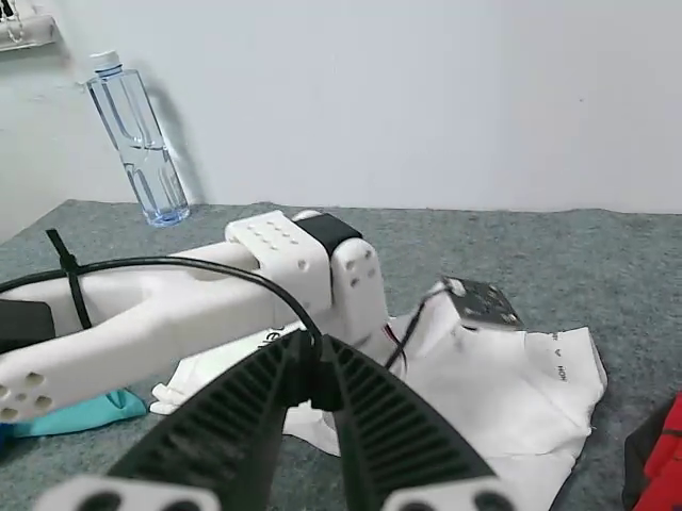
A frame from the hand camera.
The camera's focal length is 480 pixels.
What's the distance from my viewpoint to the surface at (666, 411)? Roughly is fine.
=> 32 centimetres
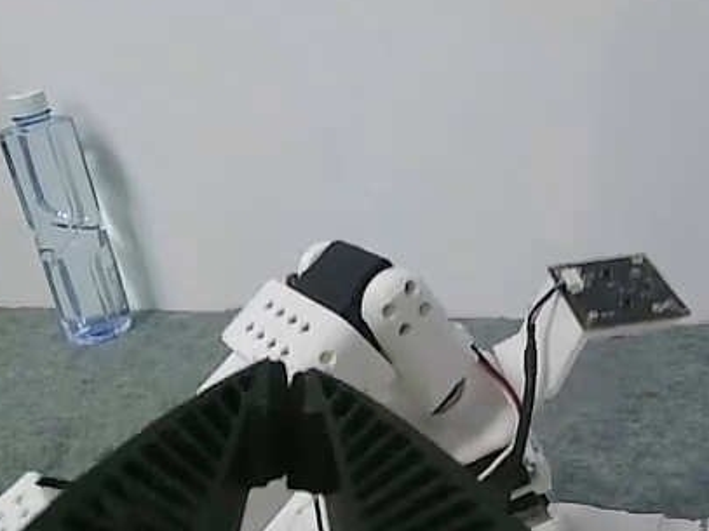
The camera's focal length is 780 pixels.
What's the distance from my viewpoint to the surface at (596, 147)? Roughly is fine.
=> 58 centimetres
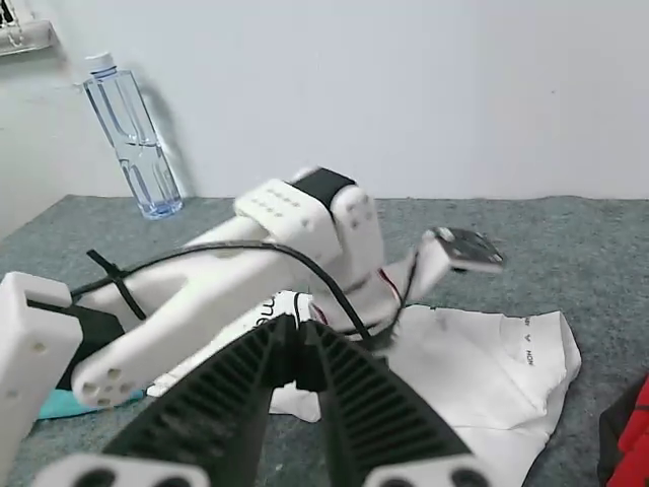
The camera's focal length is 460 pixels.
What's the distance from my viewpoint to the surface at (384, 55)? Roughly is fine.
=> 53 centimetres
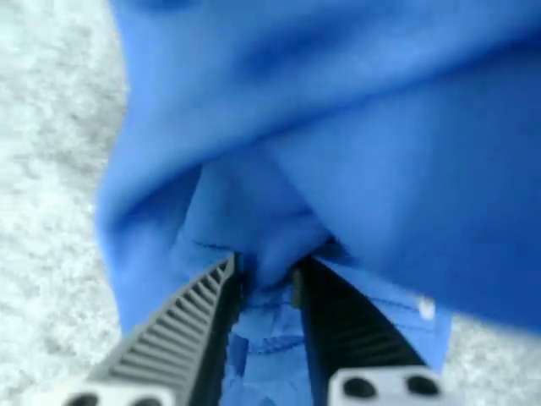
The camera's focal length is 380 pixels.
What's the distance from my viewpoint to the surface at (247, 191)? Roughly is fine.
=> 13 centimetres
